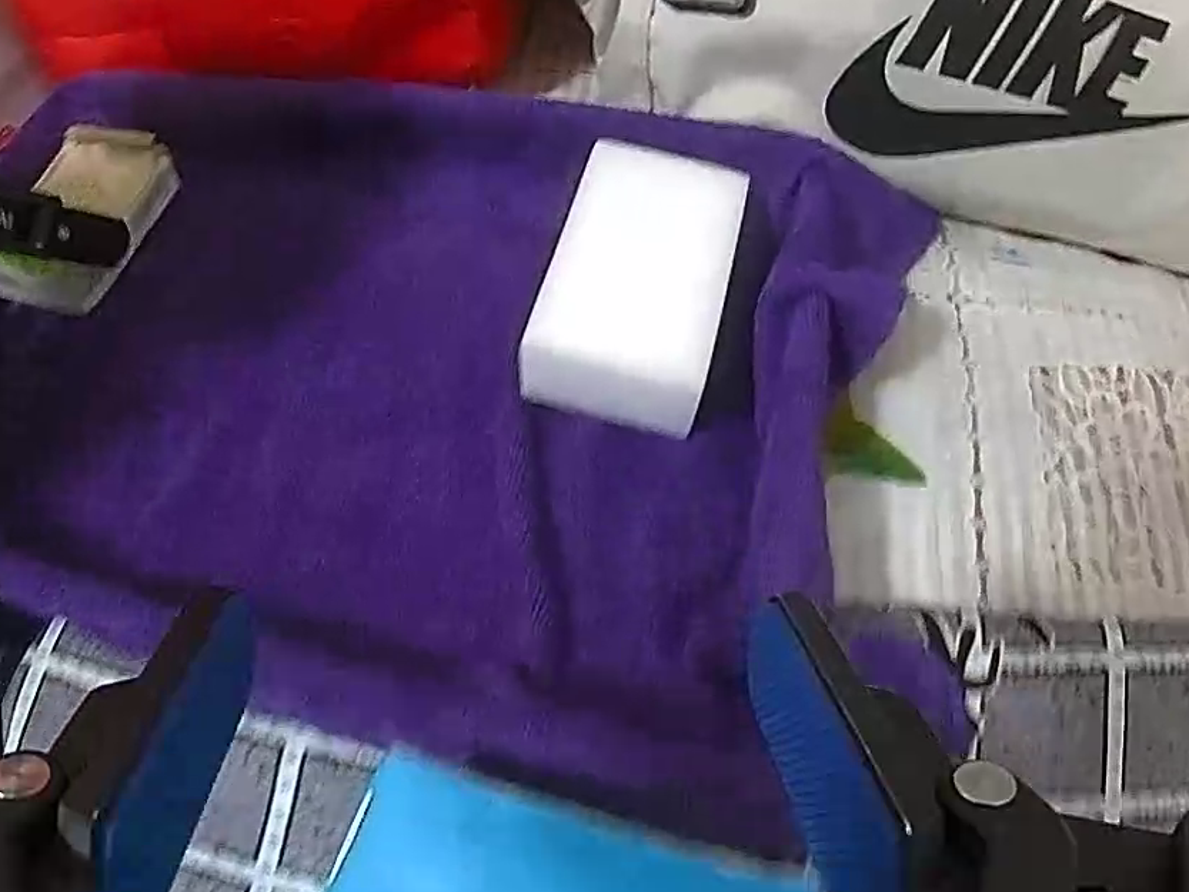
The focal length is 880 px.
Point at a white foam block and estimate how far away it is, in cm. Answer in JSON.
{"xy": [623, 324], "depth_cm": 23.3}
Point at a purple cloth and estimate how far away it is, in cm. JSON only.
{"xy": [289, 414], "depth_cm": 26.6}
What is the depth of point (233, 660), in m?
0.101
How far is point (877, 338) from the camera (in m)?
0.229
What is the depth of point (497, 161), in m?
0.308
